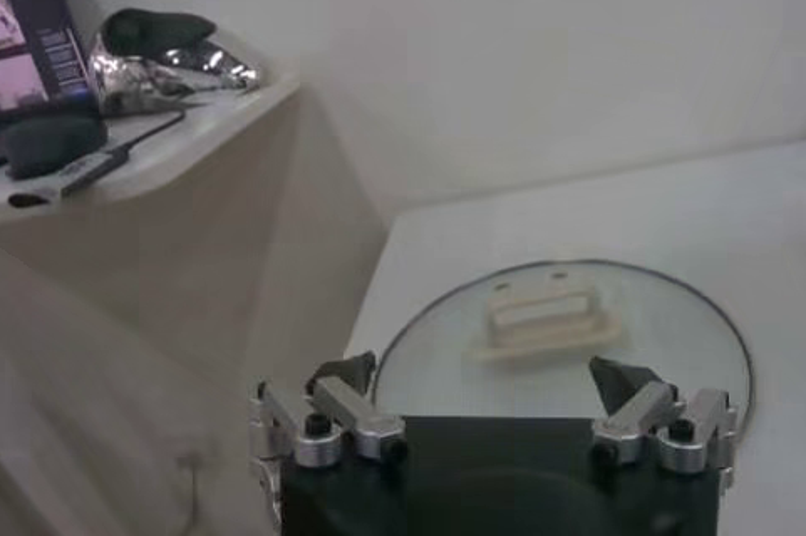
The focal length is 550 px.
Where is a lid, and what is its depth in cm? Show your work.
Position in the image: (488, 357)
Endpoints: (400, 333), (746, 348)
Size in pixels = √((746 − 400)² + (348 − 333)²) = 346 px
Actual size ≈ 28.0 cm
Distance from the camera = focal length × actual size ÷ size in pixels = 550 × 28.0 ÷ 346 = 44.5 cm
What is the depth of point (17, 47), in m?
0.654
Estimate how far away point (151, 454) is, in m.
1.038
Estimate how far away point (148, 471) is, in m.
1.064
